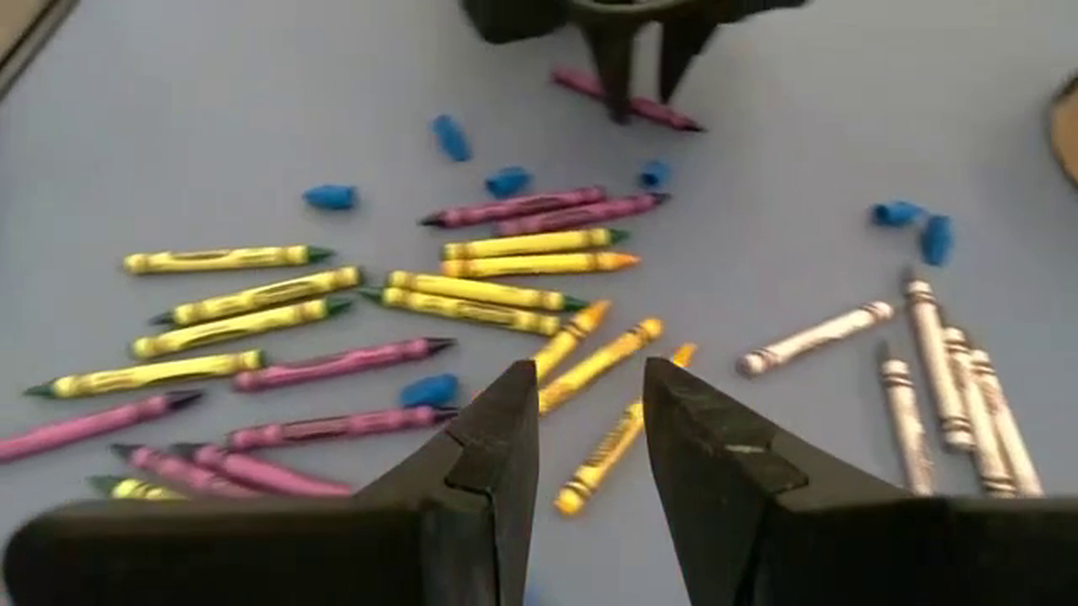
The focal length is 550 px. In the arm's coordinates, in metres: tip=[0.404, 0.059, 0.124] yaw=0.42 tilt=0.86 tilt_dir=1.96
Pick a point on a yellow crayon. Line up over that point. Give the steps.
Yellow crayon: pixel (578, 489)
Going straight down, the gripper lands at: (556, 495)
Gap right in the image ≈ 0.008 m
Gap up in the image ≈ 0.002 m
Image right, in the arm's axes = (cos(yaw), sin(yaw)) = (cos(0.42), sin(0.42)) = (0.913, 0.408)
Image up, in the arm's axes = (-sin(yaw), cos(yaw)) = (-0.408, 0.913)
Move = gap right × image right + gap up × image up = 0.008 × (0.913, 0.408) + 0.002 × (-0.408, 0.913) = (0.006, 0.005) m
New position = tip + move = (0.404, 0.059) + (0.006, 0.005) = (0.410, 0.064) m
Distance to move = √(0.006² + 0.005²) = 0.008 m
Lined up already (within 0.02 m)? 0.008 < 0.02, so yes
